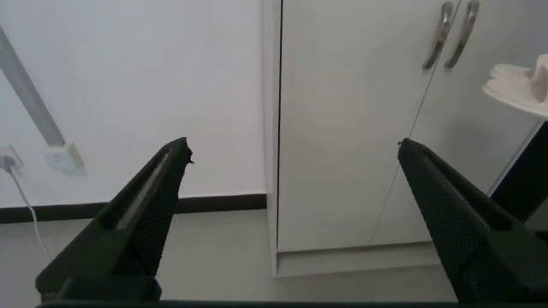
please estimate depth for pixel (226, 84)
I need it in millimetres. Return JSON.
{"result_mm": 644}
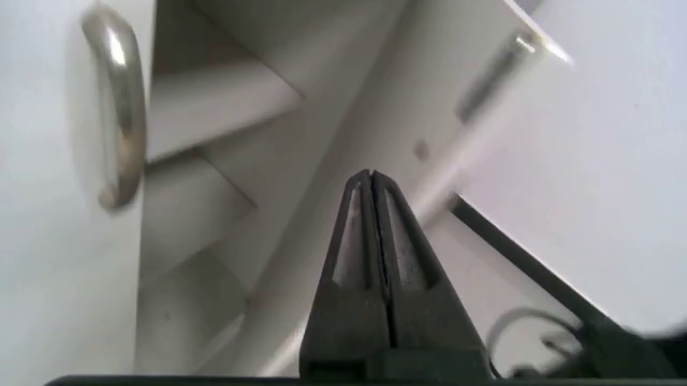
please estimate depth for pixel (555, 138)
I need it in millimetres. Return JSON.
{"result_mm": 1001}
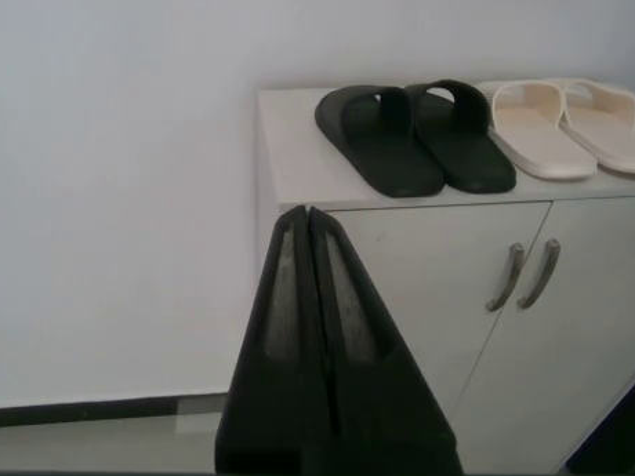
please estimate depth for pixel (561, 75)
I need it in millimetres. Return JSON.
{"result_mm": 624}
